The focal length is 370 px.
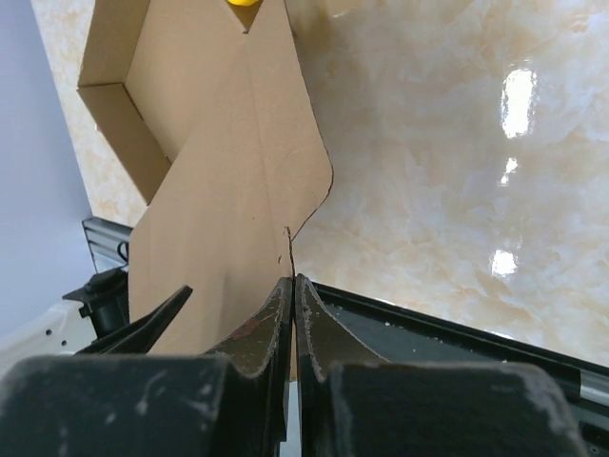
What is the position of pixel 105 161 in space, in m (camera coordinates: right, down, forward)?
(-0.335, -0.118, 0.622)

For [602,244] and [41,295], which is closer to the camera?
[602,244]

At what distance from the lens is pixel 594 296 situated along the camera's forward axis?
0.794 ft

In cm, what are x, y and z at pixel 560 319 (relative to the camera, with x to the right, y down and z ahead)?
(18.0, 6.2, 25.9)

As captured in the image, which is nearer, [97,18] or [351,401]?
[351,401]

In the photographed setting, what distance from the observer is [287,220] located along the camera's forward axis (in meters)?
0.200

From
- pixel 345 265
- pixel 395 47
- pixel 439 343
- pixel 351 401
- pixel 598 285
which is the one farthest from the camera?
pixel 345 265

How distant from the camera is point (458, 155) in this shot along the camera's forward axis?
0.268 m

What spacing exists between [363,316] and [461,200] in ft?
0.507

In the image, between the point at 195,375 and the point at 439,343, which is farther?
the point at 439,343

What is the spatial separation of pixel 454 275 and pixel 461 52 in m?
0.164

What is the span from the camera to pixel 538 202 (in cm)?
24.5

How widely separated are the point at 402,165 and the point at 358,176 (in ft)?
0.142

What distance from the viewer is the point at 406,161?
293 mm

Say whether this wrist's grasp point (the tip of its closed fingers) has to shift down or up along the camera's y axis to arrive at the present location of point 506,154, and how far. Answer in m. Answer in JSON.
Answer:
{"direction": "up", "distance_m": 0.072}

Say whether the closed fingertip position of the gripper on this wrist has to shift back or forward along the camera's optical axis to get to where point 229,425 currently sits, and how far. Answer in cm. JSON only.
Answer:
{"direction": "back", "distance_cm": 11.7}

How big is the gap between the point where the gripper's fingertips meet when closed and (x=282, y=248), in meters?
0.056

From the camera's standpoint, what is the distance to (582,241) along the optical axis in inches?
9.29

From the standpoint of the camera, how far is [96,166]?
0.650 m

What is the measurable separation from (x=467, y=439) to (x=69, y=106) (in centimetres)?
77.8

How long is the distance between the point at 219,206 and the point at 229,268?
49mm

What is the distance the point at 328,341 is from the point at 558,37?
234mm

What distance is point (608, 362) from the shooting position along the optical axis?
9.82 inches

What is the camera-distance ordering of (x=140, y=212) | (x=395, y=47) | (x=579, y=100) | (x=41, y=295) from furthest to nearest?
(x=41, y=295) → (x=140, y=212) → (x=395, y=47) → (x=579, y=100)

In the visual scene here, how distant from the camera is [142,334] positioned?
195 millimetres

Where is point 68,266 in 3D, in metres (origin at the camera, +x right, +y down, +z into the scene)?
(-0.487, 0.071, 0.761)

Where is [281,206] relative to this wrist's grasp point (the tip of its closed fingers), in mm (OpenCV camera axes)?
(-9, -34, 59)
